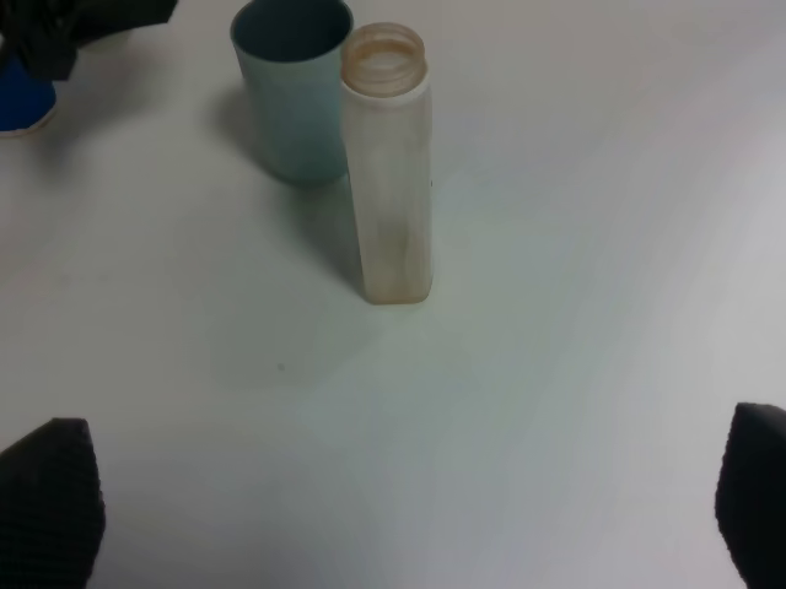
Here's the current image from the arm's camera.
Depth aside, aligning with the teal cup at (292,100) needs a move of 1.9 in to the left and 0.5 in up.
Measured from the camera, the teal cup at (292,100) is 16.4 in away.
